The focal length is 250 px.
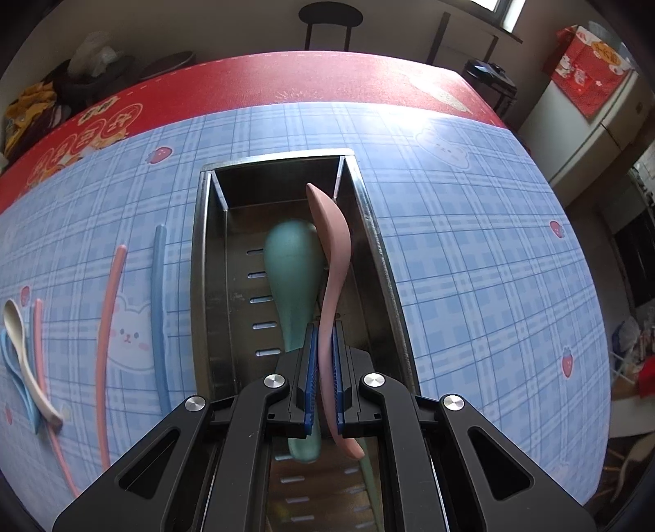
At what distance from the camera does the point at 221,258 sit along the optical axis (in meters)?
0.14

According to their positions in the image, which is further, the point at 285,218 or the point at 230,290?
the point at 285,218

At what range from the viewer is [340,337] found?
0.10m

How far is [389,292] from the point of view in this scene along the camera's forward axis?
0.11 m

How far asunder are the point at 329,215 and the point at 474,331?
12.8cm

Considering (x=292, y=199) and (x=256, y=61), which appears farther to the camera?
(x=256, y=61)

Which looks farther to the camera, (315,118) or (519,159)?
(519,159)

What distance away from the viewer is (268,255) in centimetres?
14.2

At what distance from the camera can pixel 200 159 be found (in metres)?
0.19

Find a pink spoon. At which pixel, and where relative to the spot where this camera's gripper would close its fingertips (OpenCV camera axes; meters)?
(332, 254), offset (0.003, -0.045, -0.011)

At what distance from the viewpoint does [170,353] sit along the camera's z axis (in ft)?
0.42

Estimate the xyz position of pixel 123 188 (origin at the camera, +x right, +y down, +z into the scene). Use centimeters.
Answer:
(-18.8, -7.8, 17.3)

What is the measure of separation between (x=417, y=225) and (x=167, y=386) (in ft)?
0.67

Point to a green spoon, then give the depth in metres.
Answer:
[293,270], 0.136 metres

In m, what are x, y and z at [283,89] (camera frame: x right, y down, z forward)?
(-0.047, -0.218, 0.243)

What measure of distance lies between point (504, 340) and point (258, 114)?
302 mm

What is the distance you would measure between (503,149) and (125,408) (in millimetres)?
469

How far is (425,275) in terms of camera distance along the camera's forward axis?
0.16 m

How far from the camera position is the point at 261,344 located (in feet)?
0.45

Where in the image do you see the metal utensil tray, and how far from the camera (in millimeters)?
[201, 262], 112 millimeters
